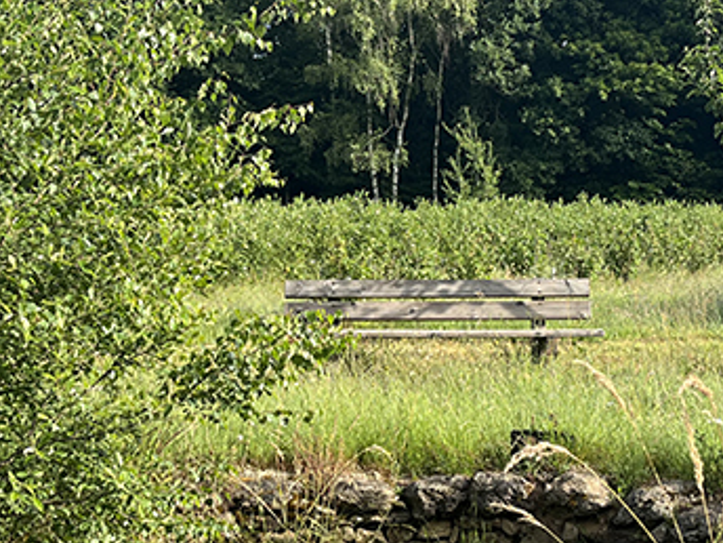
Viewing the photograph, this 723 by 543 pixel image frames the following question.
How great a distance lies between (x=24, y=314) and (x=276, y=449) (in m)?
2.79

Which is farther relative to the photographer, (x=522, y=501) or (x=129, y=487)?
(x=522, y=501)

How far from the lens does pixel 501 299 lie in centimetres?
1166

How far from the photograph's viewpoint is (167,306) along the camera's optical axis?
4.66 metres

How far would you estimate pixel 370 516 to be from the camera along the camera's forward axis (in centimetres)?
617

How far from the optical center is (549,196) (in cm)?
4306

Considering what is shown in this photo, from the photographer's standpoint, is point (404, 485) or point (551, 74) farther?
point (551, 74)

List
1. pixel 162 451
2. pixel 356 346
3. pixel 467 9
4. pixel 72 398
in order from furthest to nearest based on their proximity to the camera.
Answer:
1. pixel 467 9
2. pixel 356 346
3. pixel 162 451
4. pixel 72 398

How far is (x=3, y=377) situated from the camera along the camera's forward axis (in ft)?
14.3

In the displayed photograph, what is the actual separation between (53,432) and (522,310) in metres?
7.54

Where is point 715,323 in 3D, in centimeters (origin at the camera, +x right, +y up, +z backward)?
(397, -58, -1259)

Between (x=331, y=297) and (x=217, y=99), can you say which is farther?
(x=331, y=297)

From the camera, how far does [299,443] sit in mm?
6441

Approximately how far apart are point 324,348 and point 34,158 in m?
1.51

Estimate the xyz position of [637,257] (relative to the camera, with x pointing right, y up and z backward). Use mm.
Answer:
(5087, 253, -20620)

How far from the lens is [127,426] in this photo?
15.5 feet

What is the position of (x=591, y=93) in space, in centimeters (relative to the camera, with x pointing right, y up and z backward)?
(873, 678, -4246)

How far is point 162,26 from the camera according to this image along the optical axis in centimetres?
460

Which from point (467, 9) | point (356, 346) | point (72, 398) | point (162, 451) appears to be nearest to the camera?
point (72, 398)

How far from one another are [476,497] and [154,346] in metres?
2.24

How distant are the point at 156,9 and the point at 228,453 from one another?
270cm

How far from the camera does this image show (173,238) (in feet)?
14.9

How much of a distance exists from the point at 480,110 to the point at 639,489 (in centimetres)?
3819
